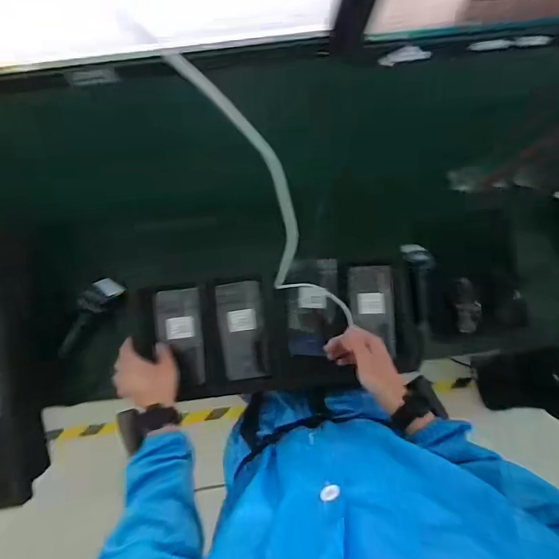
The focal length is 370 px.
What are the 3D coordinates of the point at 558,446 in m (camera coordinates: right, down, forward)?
(0.676, 0.406, 0.892)

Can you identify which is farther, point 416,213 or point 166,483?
point 416,213

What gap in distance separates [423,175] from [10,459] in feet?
3.078

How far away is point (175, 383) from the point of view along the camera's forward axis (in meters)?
0.561

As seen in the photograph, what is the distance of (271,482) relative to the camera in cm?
40.7

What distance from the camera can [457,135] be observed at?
2.423ft

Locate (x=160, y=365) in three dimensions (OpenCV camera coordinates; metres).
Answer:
(-0.190, 0.138, 0.580)

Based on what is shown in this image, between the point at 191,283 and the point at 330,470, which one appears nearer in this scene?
the point at 330,470

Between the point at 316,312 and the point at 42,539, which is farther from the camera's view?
the point at 42,539

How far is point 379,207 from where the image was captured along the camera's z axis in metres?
0.847

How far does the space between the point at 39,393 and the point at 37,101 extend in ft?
1.793

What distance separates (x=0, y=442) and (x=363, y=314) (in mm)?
640

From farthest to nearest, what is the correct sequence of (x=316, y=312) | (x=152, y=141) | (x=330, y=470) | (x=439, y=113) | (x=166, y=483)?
(x=152, y=141), (x=439, y=113), (x=316, y=312), (x=166, y=483), (x=330, y=470)

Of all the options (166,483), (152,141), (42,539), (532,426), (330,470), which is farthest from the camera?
(42,539)

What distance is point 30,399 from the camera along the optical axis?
652mm

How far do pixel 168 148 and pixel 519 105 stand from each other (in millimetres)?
713

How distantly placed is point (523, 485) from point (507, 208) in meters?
0.608

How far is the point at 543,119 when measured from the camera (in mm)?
656

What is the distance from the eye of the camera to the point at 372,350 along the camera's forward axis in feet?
1.756

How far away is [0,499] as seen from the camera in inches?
22.33

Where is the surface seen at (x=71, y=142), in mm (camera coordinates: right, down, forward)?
(-424, -279, 744)

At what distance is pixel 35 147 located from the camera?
699 mm

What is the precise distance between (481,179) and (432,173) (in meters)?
0.095
